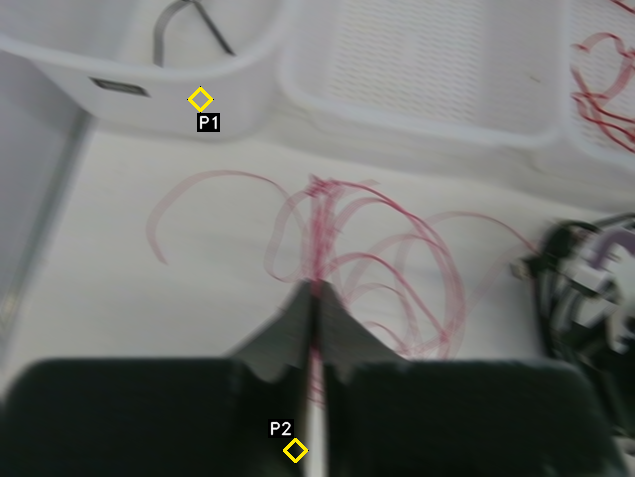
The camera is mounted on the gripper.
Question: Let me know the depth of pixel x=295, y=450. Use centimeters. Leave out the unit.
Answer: 7.0

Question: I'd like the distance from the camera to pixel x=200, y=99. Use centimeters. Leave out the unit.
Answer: 34.6

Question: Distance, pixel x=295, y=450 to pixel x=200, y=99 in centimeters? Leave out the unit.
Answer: 33.8

